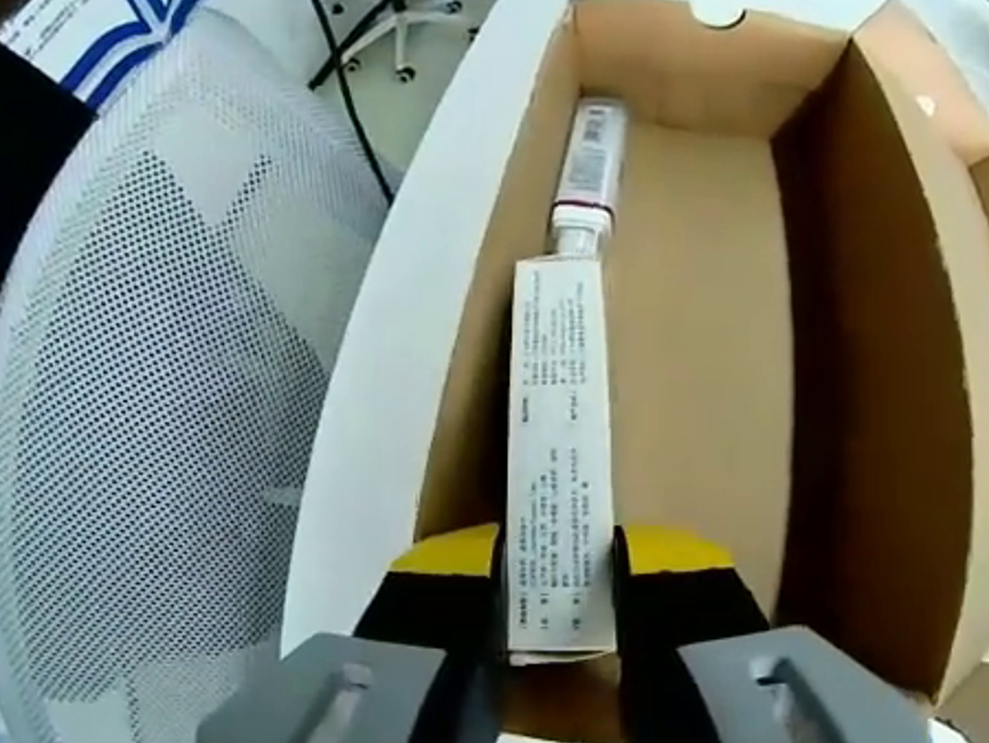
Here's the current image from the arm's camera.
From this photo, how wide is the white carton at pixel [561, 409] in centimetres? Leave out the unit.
2.7

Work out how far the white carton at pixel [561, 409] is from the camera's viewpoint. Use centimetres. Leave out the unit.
12.9

